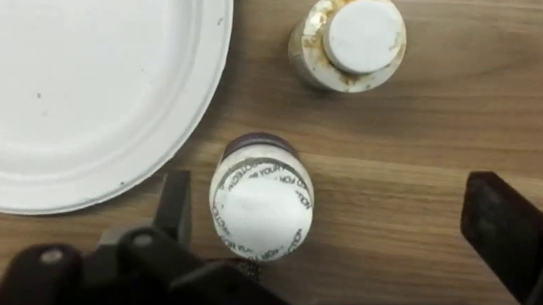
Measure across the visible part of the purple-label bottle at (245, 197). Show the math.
True span ≈ 4.1 cm
Opposite edges: (208, 197), (314, 197)
Span in pixels = 314 - 208 = 106 px
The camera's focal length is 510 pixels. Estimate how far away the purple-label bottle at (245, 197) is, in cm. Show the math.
Distance = focal length * true span / span in pixels = 510 * 4.1 / 106 = 19.7 cm
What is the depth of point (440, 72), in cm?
27.6
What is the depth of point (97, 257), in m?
0.116
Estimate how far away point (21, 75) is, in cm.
28.1
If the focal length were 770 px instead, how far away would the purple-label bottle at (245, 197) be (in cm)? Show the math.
Distance = focal length * true span / span in pixels = 770 * 4.1 / 106 = 29.8 cm
